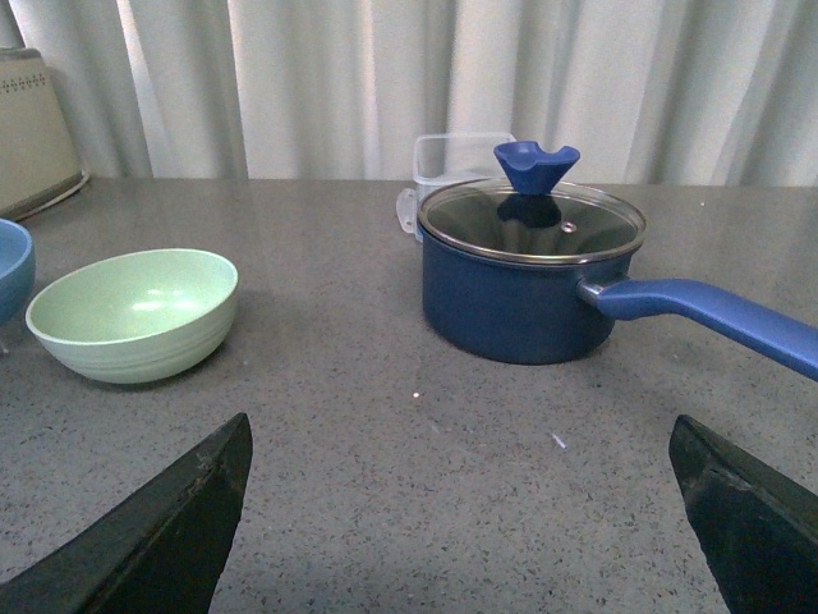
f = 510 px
From the hand's current position, the blue bowl at (15, 239) is to the left.
Measured from the fingertips, the long handle at (785, 339) is 8.6 inches away.
The horizontal offset in the image from the tool tip to the green bowl at (132, 319) is 9.1 inches left.
For the fingertips to be even with the green bowl at (132, 319), the arm must advance 10.7 inches.
